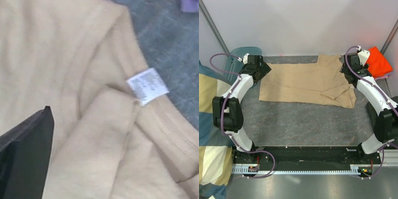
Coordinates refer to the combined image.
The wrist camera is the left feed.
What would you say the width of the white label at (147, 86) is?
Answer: 0.030 m
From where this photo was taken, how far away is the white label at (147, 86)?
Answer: 0.318 m
